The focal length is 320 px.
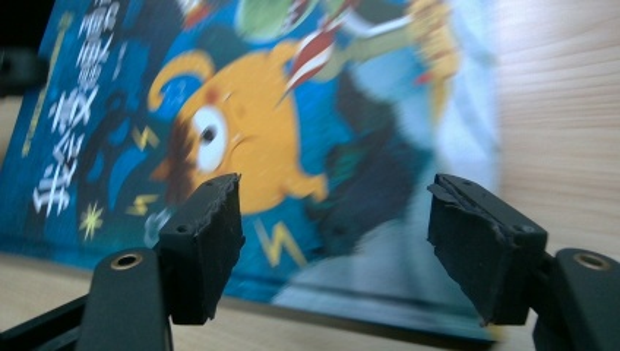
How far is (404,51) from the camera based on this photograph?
0.18m

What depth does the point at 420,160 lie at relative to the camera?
15.2cm

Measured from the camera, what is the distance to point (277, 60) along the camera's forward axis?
0.660 feet

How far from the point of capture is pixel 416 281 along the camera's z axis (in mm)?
118

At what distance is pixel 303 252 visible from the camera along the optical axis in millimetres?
145

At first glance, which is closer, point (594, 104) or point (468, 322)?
point (468, 322)

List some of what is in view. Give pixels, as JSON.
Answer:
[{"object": "book cover", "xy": [242, 110]}]

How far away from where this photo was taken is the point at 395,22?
0.619 feet

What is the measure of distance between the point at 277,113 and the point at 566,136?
142mm

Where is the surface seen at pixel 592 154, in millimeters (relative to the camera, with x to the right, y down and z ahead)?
(118, -9, 131)

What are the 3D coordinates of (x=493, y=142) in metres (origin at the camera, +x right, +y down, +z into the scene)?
(0.086, -0.015, 0.148)

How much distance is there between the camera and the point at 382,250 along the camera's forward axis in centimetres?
13.4

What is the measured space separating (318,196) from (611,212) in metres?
0.12

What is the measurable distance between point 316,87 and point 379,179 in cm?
7.0

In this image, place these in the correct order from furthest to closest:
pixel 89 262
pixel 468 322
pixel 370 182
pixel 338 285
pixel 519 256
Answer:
pixel 89 262, pixel 370 182, pixel 338 285, pixel 468 322, pixel 519 256

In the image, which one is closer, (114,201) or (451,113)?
(451,113)

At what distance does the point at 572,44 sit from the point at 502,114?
0.207ft

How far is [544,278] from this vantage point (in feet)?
0.21
